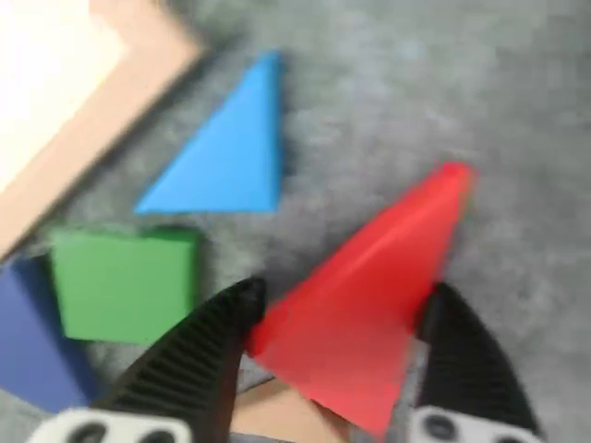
Calculate the distance from the red triangle located at <374, 268> to the green square located at <126, 281>. Answer in a sentence.
=> It comes to 0.063 meters.
distance from camera to the surface at <149, 200>? Answer in a sentence.
=> The depth is 0.096 meters.
So is the surface at <524, 355> further from the camera than 0.2 meters, would you say? Reply YES or NO.
=> NO
Which of the surface at <123, 46> or the green square located at <126, 281> is the shorter distance from the camera? Tell me briefly.
=> The surface at <123, 46>, it seems.
Give me the direct distance from the surface at <465, 173> to the surface at <515, 141>. Tell me briefly.
=> Around 0.012 meters.
If I'm looking through this camera, how far away is the red triangle located at <374, 268>? Tell me briefly.
=> About 0.097 meters from the camera.
